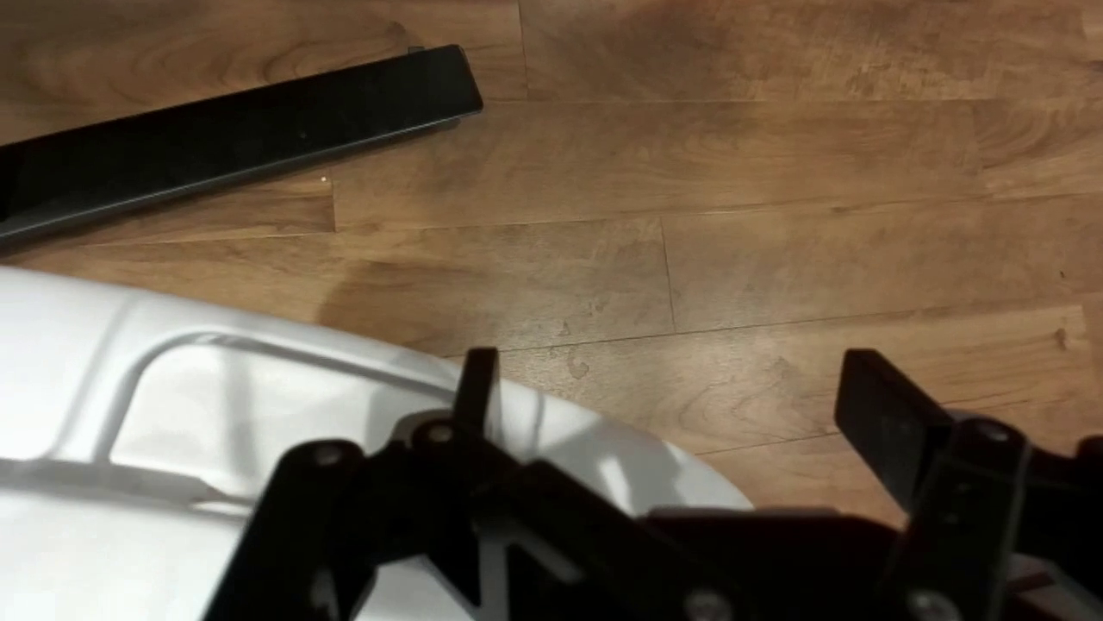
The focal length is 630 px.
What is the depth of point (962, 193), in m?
0.91
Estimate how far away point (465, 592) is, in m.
0.11
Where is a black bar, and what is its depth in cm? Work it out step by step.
Position in the image: (241, 137)
Endpoints: (220, 96), (243, 179)
Apparent span = sqrt((243 - 220)**2 + (179 - 96)**2) = 86 px
Real span ~ 8.5 cm
Depth = focal length * real span / apparent span = 630 * 8.5 / 86 = 62.3 cm
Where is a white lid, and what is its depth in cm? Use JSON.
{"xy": [198, 405], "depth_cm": 14.1}
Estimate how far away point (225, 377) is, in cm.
14.4
